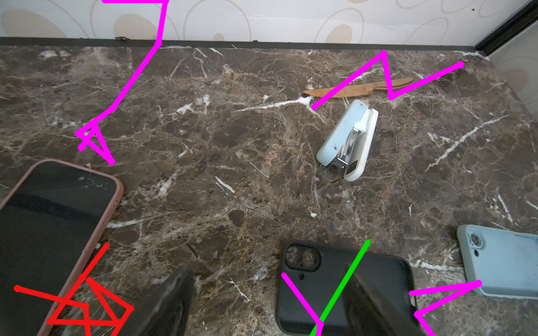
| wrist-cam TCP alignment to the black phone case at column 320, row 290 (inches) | right 2, down 4 |
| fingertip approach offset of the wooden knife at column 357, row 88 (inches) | 10 |
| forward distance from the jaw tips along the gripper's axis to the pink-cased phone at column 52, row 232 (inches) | 2 |
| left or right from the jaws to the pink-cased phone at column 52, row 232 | left |
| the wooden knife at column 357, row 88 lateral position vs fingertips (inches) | right 6 |
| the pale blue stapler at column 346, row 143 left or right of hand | right |
